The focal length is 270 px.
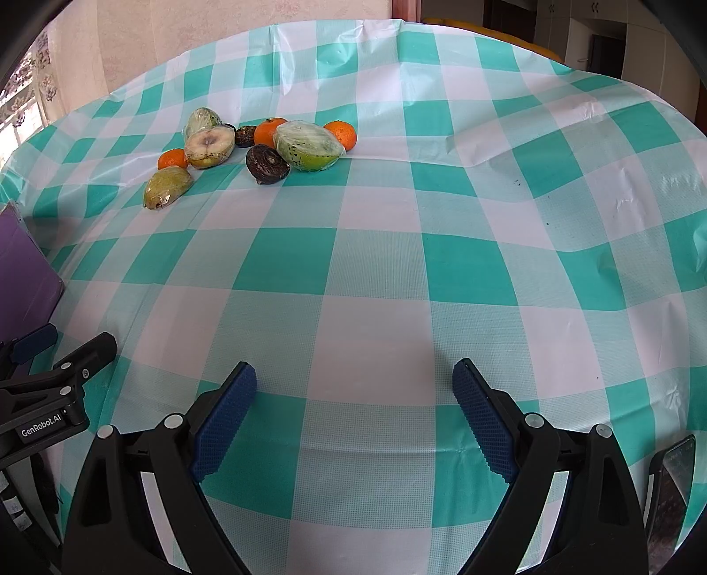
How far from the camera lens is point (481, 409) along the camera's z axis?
0.081 m

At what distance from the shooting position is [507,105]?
223 millimetres

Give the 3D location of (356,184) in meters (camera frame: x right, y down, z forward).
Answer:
(0.001, -0.091, 0.215)

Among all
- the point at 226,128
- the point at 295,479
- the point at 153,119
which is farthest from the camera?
the point at 153,119

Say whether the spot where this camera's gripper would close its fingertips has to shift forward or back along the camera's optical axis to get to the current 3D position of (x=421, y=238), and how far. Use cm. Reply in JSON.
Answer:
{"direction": "forward", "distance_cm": 4.4}

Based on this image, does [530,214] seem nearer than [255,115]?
Yes

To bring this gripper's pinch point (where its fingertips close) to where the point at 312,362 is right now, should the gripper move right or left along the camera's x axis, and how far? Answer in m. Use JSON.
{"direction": "left", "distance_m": 0.021}

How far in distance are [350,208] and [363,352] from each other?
0.113 metres

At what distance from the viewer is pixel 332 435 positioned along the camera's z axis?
0.103 meters

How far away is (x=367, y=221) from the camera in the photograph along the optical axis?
0.184 meters

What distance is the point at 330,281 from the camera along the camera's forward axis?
0.152 m

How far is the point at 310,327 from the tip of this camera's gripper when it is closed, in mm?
31

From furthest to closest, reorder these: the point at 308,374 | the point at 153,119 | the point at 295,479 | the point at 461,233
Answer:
the point at 153,119 > the point at 461,233 > the point at 308,374 > the point at 295,479

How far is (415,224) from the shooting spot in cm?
18.2

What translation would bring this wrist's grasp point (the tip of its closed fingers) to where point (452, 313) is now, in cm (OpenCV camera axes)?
(5.0, -2.6, 0.9)

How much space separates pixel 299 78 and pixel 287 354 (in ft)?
1.193

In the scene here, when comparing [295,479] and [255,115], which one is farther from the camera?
[255,115]

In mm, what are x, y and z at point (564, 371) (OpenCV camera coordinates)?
(115, 43, 113)

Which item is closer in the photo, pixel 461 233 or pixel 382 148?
pixel 461 233

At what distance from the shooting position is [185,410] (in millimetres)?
105

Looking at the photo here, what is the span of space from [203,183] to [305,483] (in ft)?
0.907

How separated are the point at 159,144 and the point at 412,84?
14.33 inches

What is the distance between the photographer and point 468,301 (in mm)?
142

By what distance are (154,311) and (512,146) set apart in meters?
0.322

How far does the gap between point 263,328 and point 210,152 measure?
22.7cm

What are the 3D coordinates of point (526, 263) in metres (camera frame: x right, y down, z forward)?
(0.118, -0.020, 0.160)

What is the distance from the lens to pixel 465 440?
9.8cm
